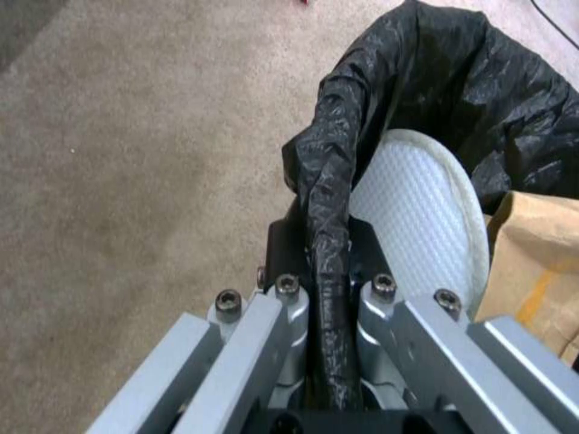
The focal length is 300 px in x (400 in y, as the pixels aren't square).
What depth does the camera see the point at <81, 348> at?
391 mm
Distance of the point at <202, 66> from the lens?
581 mm
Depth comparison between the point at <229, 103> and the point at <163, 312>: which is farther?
the point at <229, 103>
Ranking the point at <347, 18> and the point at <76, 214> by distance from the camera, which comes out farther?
the point at <347, 18>
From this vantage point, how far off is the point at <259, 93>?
604 mm
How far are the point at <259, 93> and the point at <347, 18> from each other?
328 mm
